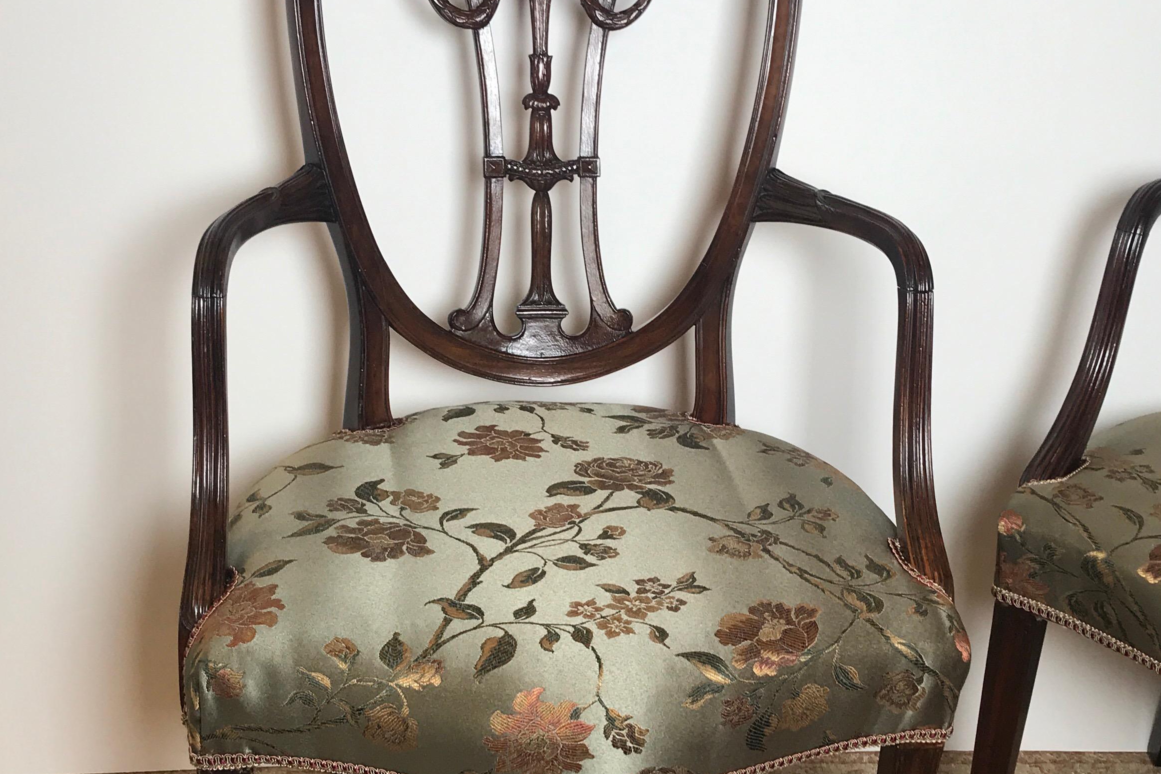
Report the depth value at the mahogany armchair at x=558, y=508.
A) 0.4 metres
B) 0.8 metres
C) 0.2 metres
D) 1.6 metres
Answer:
D
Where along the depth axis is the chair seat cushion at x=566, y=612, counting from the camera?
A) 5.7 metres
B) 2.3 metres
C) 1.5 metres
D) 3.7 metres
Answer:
C
